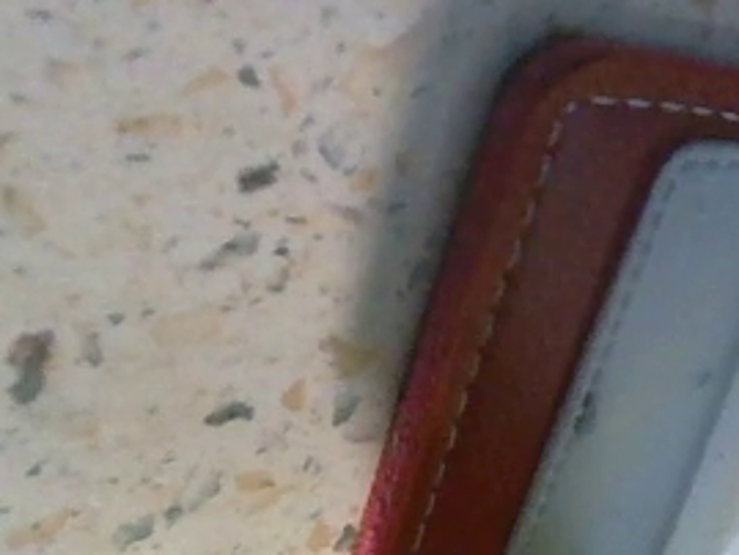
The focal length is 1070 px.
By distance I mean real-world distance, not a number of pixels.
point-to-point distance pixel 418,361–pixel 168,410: 0.7 inches
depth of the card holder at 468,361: 2.8 inches
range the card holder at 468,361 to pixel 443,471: 0.3 inches
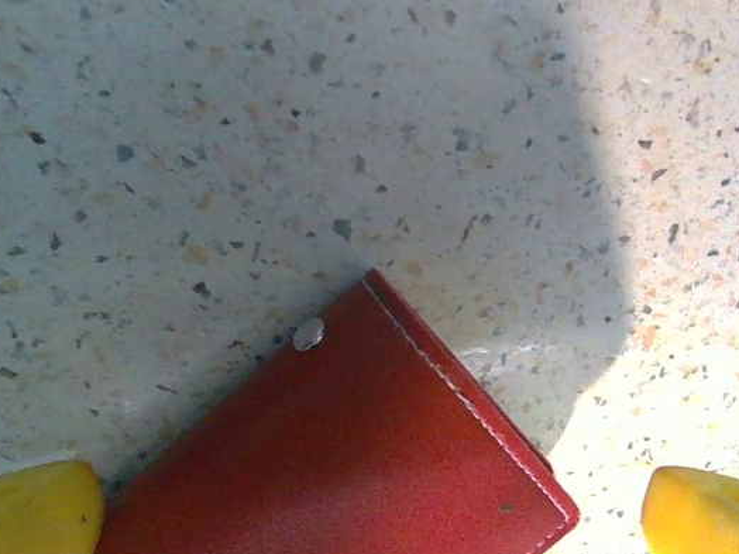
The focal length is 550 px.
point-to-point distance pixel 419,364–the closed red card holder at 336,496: 1.1 inches
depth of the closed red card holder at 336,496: 3.8 inches
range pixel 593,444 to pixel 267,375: 3.4 inches
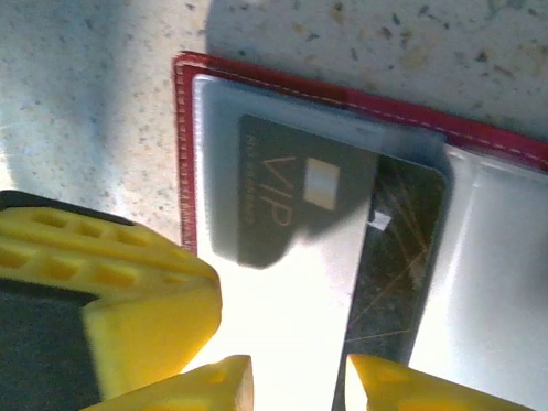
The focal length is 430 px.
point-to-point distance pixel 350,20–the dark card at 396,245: 1.9 inches
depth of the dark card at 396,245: 3.6 inches
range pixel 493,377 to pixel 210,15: 4.5 inches
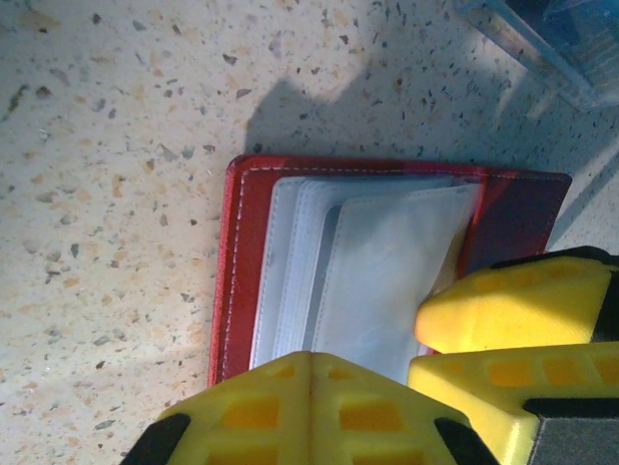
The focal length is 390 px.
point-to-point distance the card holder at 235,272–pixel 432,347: 3.5 inches
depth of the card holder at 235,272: 3.9 inches
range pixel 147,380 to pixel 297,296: 1.8 inches
